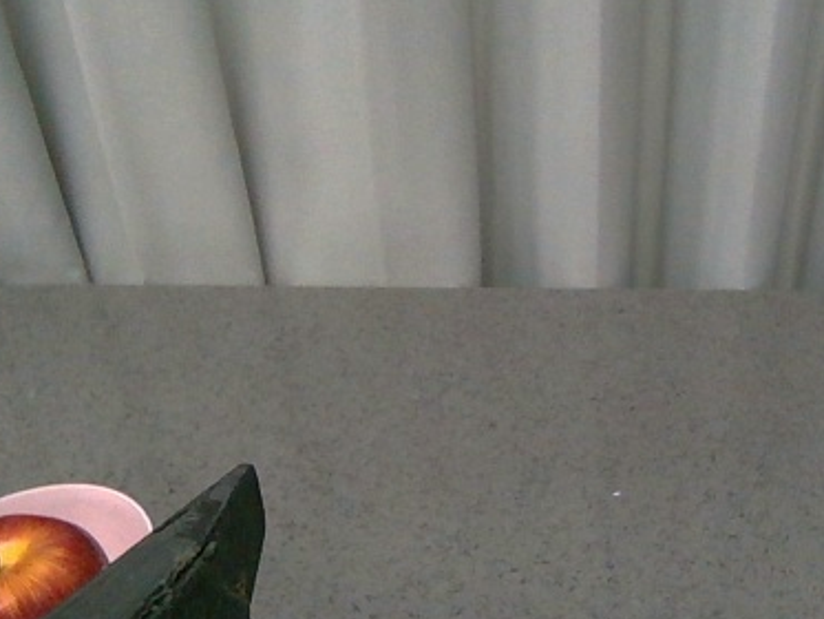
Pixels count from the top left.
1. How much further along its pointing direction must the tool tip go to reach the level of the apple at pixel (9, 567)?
The apple at pixel (9, 567): 180 millimeters.
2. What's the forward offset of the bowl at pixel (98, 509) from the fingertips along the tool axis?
252 millimeters or so.
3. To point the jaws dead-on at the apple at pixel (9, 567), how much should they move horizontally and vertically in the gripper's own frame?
Shift 227 millimeters left and 213 millimeters down.
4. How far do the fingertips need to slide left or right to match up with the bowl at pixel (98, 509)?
Around 230 millimeters left.
